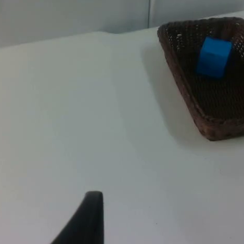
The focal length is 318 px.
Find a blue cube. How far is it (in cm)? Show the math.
Position in the image: (214, 57)
Edge pixels: (209, 76), (218, 39)
Apparent size = sqrt((218 - 209)^2 + (76 - 39)^2) = 38 px
Actual size: about 7.1 cm
Depth = focal length * actual size / apparent size = 318 * 7.1 / 38 = 59.4 cm
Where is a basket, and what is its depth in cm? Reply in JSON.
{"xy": [219, 99], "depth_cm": 58.3}
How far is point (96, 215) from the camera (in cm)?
12.7
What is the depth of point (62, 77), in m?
0.652
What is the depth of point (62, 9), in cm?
70.5
